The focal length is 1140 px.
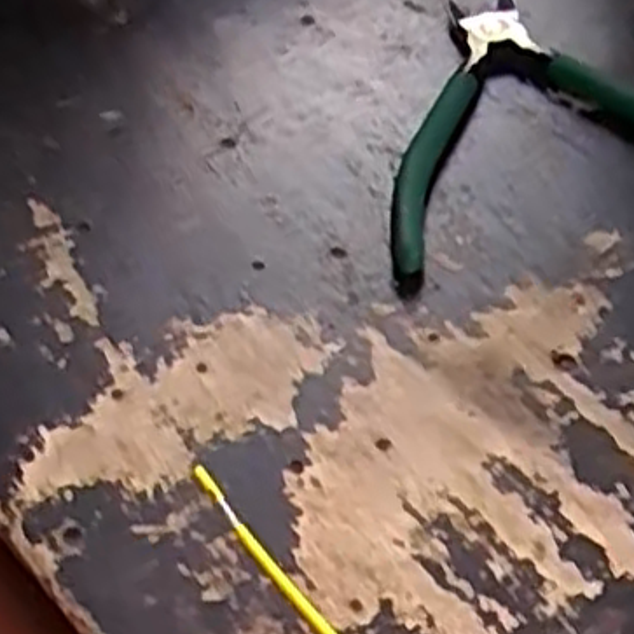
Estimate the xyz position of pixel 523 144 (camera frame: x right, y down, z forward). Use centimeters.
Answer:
(8.0, -6.7, 43.5)

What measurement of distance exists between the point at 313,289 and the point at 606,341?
0.101m

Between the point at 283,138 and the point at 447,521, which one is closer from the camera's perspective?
the point at 447,521

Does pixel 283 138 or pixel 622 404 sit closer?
pixel 622 404

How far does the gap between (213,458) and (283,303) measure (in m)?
0.066

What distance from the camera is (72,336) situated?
1.285 ft

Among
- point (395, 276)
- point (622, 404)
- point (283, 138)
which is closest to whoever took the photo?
point (622, 404)

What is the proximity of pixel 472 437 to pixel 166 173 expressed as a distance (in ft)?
0.530

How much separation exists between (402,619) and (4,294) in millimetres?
185

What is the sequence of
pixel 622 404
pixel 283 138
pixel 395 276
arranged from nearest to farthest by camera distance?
1. pixel 622 404
2. pixel 395 276
3. pixel 283 138

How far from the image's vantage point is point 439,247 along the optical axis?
403mm

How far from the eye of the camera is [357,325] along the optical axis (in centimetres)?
38.4

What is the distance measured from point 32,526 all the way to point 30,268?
0.343 feet

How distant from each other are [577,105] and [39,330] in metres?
0.222

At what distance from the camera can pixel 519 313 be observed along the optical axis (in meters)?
0.383

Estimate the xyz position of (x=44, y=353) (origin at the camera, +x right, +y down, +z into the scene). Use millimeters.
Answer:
(-91, 12, 388)

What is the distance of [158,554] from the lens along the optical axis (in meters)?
0.336

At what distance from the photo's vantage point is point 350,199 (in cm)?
41.9

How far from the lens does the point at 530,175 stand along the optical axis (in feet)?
1.386

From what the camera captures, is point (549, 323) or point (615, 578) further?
point (549, 323)

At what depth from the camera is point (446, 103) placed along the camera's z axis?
44.0cm

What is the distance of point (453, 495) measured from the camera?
0.340 metres

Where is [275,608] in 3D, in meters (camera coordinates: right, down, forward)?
(-0.012, 0.082, 0.321)
